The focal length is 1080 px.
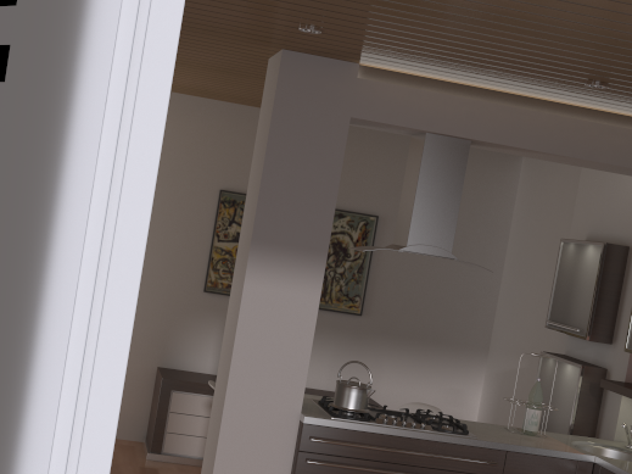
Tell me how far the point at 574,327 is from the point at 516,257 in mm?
1848

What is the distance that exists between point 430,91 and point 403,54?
0.59 meters

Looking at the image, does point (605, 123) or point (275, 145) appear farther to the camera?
point (605, 123)

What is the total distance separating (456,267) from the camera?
28.7ft

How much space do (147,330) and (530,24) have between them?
4938 millimetres

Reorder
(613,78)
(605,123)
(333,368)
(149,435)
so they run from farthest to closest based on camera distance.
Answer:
(333,368) → (149,435) → (605,123) → (613,78)

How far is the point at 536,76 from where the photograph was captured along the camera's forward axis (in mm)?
5068

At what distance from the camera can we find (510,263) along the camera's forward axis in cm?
871

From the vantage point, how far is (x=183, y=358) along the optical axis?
831 cm

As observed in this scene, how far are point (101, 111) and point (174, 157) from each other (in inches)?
253

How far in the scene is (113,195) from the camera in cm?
189

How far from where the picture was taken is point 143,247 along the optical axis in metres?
1.91

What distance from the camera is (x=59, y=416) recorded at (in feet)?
6.13

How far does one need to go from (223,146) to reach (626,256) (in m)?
3.17

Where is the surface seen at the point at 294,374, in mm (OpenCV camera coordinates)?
(-113, 702, 5489)

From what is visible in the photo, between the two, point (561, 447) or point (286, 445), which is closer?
point (286, 445)

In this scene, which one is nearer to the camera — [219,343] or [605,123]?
[605,123]

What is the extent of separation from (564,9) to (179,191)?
4.94 m

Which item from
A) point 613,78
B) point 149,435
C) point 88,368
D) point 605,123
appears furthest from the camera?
point 149,435

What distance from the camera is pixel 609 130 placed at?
5.80 metres

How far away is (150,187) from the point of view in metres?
1.91

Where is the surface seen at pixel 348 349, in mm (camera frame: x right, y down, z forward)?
(258, 891, 8591)

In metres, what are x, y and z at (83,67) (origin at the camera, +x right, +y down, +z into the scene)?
(-0.40, -0.29, 1.85)
